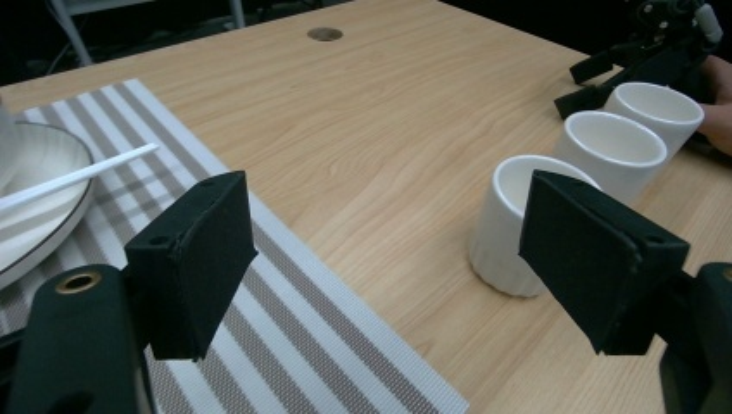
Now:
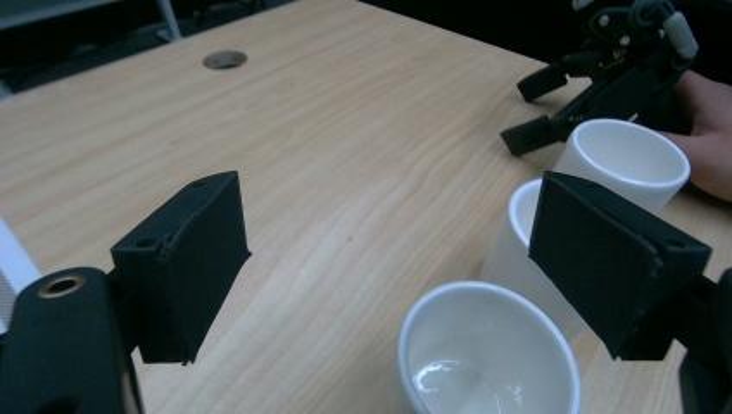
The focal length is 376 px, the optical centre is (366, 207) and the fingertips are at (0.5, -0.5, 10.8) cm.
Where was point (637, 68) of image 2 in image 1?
[672, 47]
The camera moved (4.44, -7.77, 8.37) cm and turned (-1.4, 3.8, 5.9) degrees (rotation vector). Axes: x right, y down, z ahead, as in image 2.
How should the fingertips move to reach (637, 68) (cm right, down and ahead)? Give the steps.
In image 1: (672, 47)
Lens distortion: small
Corrected for the turn = (672, 47) rotated by (1.4, -3.8, -5.9) degrees = (618, 16)
Shift in y = 16 − 68 = -52 px
Pixels from centre = 16 − 207 = -191 px
Depth = (focal length × move down − pixels from centre × move ahead) / shift = (376 × (-7.77) − (-191) × 8.37) / (-52) = (-2921.52 − (-1598.67)) / (-52) = -1322.85 / (-52) = 25.4 cm
Right of the camera ≈ 18.6 cm
Down from the camera ≈ -9.5 cm
Offset = (right, down, depth) − fingertips = (18.6, -9.5, 25.4) − (0.5, -0.5, 10.8) = (18.1, -9.0, 14.6) cm
Would the fingertips close on that exact spot? no
